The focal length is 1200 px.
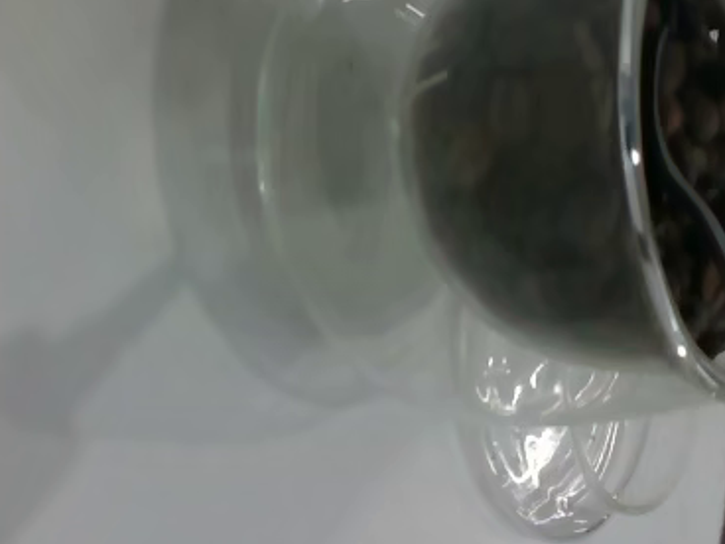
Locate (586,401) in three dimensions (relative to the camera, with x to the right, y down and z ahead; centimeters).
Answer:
(5.9, 3.4, 31.7)

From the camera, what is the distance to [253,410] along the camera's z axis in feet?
0.73

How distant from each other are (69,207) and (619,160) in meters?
0.09

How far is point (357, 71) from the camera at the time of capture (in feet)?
0.81

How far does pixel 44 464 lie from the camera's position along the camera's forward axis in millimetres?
188

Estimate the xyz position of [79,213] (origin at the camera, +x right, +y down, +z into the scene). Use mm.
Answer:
(-45, -9, 192)

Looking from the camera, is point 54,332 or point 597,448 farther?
point 597,448

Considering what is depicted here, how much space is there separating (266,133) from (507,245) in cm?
6.1

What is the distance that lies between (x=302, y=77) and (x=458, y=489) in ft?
0.34

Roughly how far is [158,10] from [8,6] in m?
0.03

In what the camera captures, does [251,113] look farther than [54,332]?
Yes

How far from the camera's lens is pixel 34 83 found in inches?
7.29

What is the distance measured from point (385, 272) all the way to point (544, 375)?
0.07 metres

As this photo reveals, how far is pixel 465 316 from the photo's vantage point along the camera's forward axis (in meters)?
0.28

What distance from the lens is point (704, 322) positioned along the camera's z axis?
194mm

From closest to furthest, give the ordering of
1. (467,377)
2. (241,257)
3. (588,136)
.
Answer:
(588,136)
(241,257)
(467,377)

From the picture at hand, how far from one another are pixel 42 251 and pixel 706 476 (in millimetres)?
268

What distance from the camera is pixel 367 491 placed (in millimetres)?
251

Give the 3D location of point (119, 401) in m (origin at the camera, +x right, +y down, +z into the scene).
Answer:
(-0.040, 0.021, 0.199)

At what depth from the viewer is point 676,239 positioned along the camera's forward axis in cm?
19.2

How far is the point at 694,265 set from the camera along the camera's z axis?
0.20m

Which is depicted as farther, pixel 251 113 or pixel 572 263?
pixel 251 113

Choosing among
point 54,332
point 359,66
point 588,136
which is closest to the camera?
point 588,136
